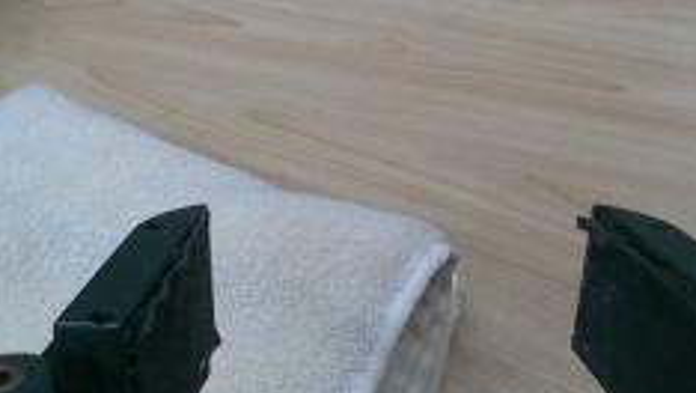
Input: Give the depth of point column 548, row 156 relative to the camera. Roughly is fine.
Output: Around 24 centimeters
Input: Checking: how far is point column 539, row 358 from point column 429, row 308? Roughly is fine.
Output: Around 5 centimeters
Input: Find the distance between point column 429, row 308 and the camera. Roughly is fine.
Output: Around 16 centimeters
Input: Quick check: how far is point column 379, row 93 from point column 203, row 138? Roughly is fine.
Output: Around 7 centimeters
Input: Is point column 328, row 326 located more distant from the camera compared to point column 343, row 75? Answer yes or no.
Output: No
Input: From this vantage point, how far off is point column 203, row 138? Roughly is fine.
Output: Around 26 centimeters
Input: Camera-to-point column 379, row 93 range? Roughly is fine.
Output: Around 27 centimeters
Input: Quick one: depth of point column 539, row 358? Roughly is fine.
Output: Around 19 centimeters
